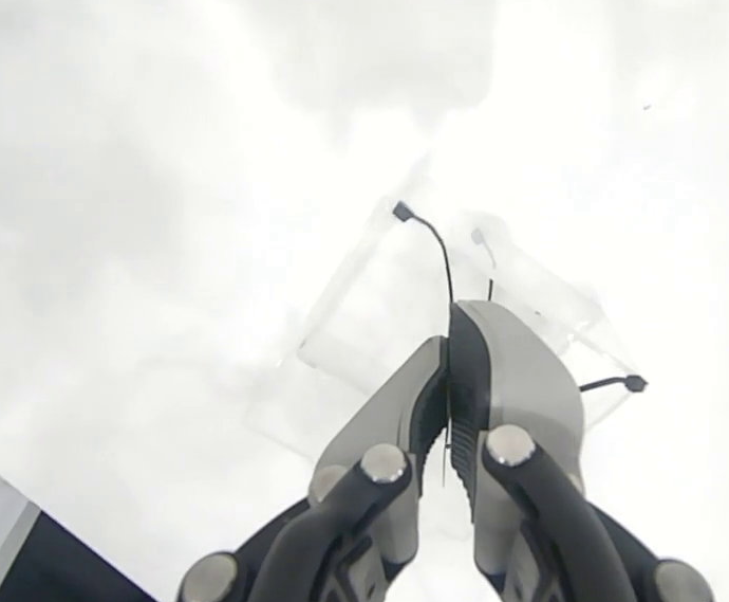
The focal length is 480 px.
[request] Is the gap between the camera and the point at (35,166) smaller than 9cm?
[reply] No
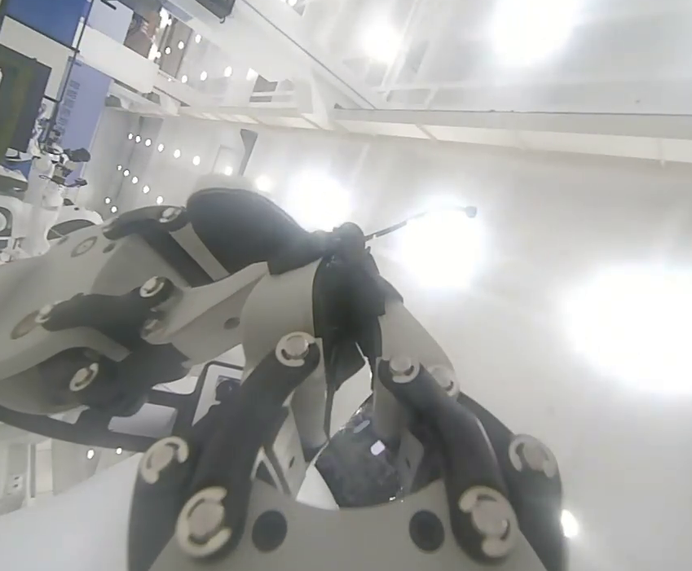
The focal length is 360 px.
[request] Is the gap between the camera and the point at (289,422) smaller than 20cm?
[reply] Yes
